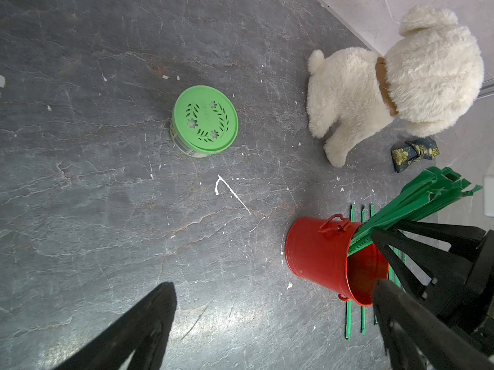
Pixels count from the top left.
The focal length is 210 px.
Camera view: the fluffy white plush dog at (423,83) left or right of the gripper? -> Should be right.
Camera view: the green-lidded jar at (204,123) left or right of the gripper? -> Should be left.
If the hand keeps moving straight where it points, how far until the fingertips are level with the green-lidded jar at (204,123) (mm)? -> Still 156 millimetres.
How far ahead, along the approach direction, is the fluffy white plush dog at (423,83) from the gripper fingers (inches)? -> 8.8 inches or so.
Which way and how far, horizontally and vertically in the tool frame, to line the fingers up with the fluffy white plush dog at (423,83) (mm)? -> It's 188 millimetres right and 69 millimetres up.
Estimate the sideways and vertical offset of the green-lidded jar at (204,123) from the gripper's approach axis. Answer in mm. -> The gripper should go 73 millimetres left and 38 millimetres up.
